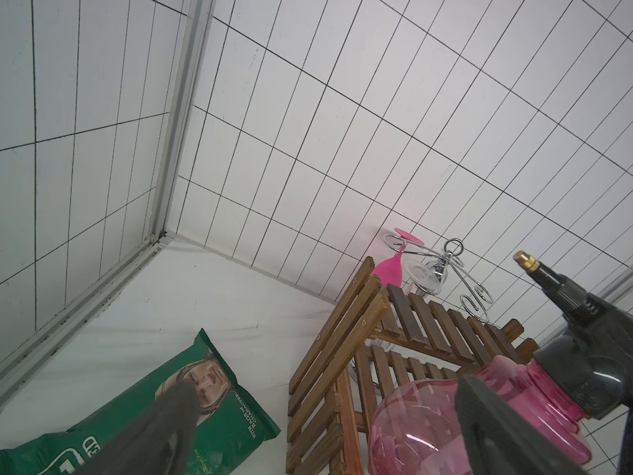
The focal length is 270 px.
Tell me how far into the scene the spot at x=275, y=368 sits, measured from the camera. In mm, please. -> ~519 mm.
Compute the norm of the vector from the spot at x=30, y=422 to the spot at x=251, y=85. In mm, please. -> ~577 mm.
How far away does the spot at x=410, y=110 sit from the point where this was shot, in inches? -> ~21.9 in.
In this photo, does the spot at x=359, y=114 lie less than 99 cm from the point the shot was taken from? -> Yes.
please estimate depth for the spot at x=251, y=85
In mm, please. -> ~527 mm.
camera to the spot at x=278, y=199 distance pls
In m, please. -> ~0.636 m.
